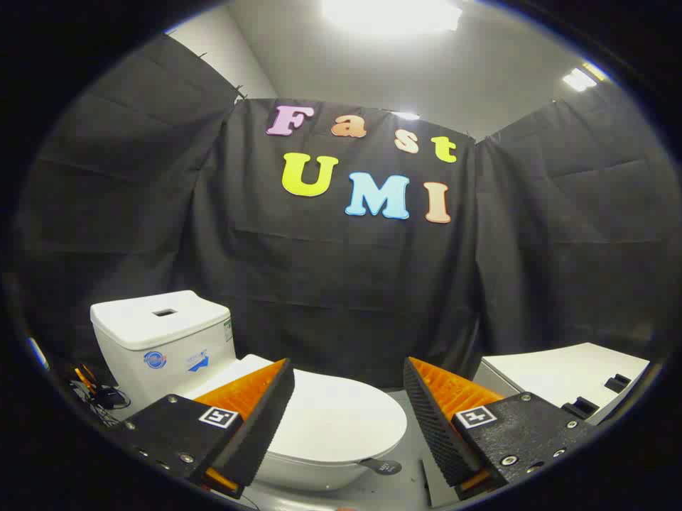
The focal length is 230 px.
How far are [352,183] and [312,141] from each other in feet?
1.497

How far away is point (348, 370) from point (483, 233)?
3.980 feet

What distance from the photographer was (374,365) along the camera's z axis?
3.775 ft

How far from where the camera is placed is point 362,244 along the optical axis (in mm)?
1276

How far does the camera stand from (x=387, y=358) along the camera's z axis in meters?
1.166

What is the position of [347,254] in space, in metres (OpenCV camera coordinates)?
(0.036, -0.007, 1.257)

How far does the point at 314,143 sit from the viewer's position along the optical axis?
4.498 ft

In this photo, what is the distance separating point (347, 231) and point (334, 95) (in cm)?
173.5

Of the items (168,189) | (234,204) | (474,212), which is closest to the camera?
(168,189)

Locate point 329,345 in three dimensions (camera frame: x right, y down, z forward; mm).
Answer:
(-68, 551, 1151)

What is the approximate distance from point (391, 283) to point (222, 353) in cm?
96.6

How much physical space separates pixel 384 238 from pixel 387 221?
121mm

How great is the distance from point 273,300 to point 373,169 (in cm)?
107.3

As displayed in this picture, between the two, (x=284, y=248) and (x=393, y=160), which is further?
(x=393, y=160)

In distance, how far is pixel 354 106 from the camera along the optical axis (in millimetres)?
1487

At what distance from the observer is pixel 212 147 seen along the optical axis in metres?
1.192

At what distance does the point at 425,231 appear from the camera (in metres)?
1.322

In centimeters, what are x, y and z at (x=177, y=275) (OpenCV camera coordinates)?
(-89.8, 10.9, 104.0)

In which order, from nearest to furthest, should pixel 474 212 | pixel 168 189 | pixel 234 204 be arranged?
1. pixel 168 189
2. pixel 234 204
3. pixel 474 212

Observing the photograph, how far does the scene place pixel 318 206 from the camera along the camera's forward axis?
50.80 inches

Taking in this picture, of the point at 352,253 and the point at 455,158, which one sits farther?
the point at 455,158

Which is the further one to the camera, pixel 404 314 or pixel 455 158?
pixel 455 158

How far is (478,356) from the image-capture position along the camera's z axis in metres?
0.961
